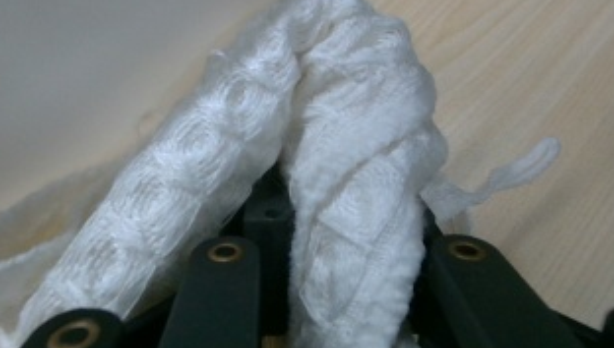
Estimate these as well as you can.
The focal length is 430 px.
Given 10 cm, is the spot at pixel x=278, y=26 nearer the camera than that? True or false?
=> True.
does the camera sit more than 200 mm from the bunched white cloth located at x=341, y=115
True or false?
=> False.
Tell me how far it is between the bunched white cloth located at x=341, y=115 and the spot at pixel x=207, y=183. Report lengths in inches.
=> approx 1.1 in
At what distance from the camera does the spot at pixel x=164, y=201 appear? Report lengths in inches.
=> Somewhere near 3.0 in.
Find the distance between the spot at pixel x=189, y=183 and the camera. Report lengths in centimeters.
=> Maybe 7.7 cm.
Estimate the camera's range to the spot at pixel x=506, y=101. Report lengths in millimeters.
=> 193 mm.
